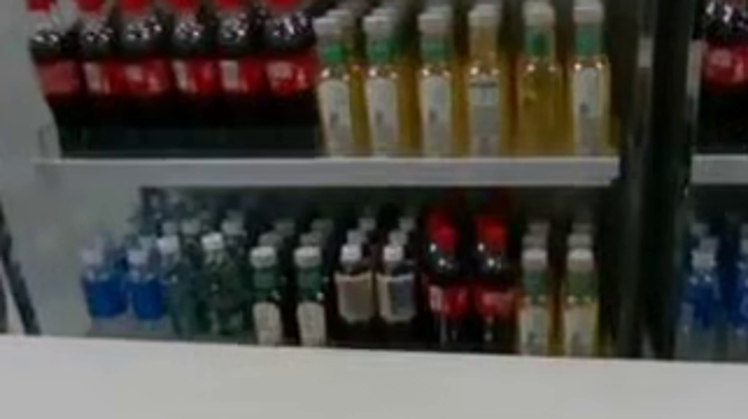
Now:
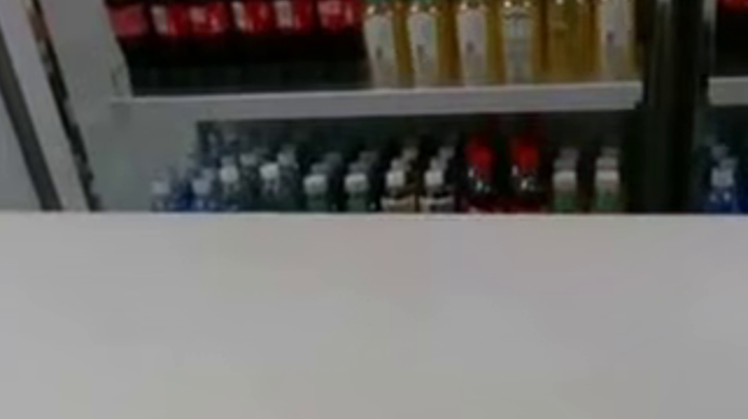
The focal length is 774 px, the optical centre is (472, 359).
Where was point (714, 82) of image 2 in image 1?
[697, 160]
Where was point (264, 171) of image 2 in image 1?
[207, 241]
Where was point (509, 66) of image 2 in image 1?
[474, 136]
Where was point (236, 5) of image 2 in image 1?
[177, 64]
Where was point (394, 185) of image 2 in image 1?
[350, 259]
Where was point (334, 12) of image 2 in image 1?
[285, 75]
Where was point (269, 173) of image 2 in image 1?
[212, 244]
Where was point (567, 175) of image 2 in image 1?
[537, 254]
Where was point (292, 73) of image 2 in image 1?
[239, 137]
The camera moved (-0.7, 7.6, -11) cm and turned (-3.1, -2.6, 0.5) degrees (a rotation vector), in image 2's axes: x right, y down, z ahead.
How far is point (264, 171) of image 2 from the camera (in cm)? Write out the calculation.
In image 1: (207, 241)
Lens distortion: small
Without the rotation = (207, 241) rotated by (3.1, 2.6, -0.5) degrees = (242, 202)
Disparity in y = 202 − 171 = 31 px
Pixels from centre = 202 − 359 = -157 px
Depth = (focal length × move down − pixels from centre × move ahead) ÷ disparity = (774 × 7.6 − (-157) × (-11)) ÷ 31 = (5882.4 − 1727) ÷ 31 = 4155.4 ÷ 31 = 134.0 cm
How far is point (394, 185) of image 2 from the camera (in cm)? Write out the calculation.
In image 1: (350, 259)
Lens distortion: small
Without the rotation = (350, 259) rotated by (3.1, 2.6, -0.5) degrees = (384, 218)
Disparity in y = 218 − 185 = 33 px
Pixels from centre = 218 − 359 = -141 px
Depth = (focal length × move down − pixels from centre × move ahead) ÷ disparity = (774 × 7.6 − (-141) × (-11)) ÷ 33 = (5882.4 − 1551) ÷ 33 = 4331.4 ÷ 33 = 131.3 cm
